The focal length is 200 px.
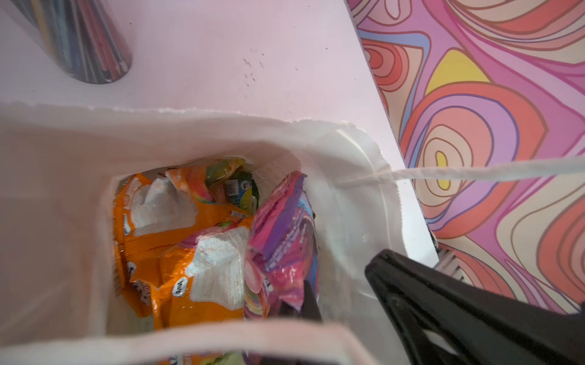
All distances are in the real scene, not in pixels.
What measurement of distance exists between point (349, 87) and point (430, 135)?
0.229 m

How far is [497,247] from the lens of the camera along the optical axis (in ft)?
1.514

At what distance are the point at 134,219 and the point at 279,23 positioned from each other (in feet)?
1.378

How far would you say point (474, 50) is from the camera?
0.384 meters

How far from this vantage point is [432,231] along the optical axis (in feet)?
1.911

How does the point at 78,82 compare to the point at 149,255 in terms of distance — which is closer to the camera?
the point at 149,255

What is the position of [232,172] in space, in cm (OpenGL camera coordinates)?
(-6.8, 0.7, -22.4)

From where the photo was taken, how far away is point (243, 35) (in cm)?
38.2

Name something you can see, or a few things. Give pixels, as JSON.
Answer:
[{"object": "purple pouch", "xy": [285, 236]}]

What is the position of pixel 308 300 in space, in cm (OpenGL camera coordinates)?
(0.5, -4.4, -8.0)

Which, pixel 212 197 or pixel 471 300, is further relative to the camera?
pixel 212 197

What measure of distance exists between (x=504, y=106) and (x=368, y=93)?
24.9 centimetres

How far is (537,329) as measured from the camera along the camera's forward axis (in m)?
0.069

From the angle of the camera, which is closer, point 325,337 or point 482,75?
point 325,337

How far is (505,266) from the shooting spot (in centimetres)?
46.1

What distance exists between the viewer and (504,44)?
1.149 ft

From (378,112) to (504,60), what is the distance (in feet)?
0.723

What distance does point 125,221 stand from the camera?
0.188m
